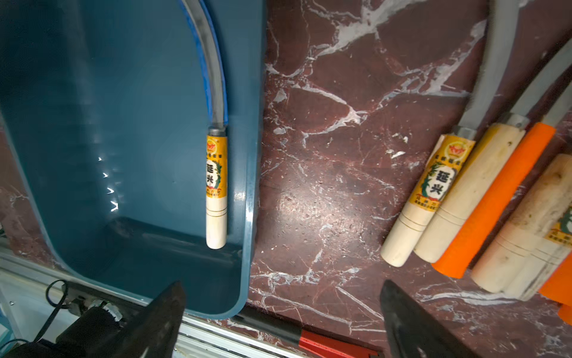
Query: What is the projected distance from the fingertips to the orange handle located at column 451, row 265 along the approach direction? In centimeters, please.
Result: The orange handle located at column 451, row 265 is 7.8 cm ahead.
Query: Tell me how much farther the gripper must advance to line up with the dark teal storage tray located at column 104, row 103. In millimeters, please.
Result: Looks like 185 mm.
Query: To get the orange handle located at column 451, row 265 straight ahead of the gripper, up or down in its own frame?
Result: In gripper coordinates, the vertical direction toward the orange handle located at column 451, row 265 is down.
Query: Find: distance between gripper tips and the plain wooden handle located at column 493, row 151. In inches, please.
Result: About 7.7 in.
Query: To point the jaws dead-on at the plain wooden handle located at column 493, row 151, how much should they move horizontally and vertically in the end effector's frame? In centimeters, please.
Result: To center the plain wooden handle located at column 493, row 151 on the tool axis, the gripper moves 17.0 cm to the right and 3.2 cm up.
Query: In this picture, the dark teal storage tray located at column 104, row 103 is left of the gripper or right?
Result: From what I can see, left.
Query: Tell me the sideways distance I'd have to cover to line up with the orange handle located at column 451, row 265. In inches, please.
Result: It comes to 6.5 in to the right.
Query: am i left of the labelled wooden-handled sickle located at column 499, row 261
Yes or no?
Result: Yes.
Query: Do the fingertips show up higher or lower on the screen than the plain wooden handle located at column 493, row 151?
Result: The fingertips are lower in the 2D image.
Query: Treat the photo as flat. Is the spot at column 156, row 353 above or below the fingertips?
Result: In the photo, the spot at column 156, row 353 is below the fingertips.
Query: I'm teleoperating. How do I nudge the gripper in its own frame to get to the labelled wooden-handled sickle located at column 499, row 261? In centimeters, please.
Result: Move the gripper 20.2 cm to the right, 6.2 cm down and 7.3 cm forward.
